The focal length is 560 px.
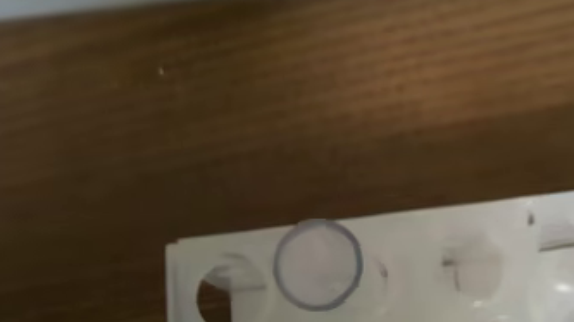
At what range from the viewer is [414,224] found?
141 millimetres

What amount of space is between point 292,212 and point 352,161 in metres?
0.035

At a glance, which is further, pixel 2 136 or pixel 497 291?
pixel 2 136

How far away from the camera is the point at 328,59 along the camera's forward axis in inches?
10.39

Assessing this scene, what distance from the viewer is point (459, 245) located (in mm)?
139

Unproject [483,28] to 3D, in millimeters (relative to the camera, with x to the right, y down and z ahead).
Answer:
(96, -65, 263)

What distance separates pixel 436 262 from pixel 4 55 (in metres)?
0.231

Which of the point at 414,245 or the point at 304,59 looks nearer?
the point at 414,245

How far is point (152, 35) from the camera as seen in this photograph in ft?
0.908

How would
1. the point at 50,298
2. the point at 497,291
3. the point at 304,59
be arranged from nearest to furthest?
1. the point at 497,291
2. the point at 50,298
3. the point at 304,59

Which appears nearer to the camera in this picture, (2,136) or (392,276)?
(392,276)

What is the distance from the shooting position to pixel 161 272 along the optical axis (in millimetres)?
239

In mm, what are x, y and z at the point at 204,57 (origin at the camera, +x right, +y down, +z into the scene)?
(-37, -48, 270)

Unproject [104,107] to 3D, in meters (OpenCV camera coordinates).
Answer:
(-0.081, -0.024, 0.266)

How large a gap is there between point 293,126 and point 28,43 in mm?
131

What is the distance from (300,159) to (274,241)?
0.109 m

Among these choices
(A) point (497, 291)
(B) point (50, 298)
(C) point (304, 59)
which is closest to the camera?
(A) point (497, 291)

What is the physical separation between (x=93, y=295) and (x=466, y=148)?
6.65 inches

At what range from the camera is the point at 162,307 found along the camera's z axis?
0.234 metres

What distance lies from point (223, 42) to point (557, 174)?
167mm

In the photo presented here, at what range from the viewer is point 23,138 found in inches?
10.42

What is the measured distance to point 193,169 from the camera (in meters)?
0.253

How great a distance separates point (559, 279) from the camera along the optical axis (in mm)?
136
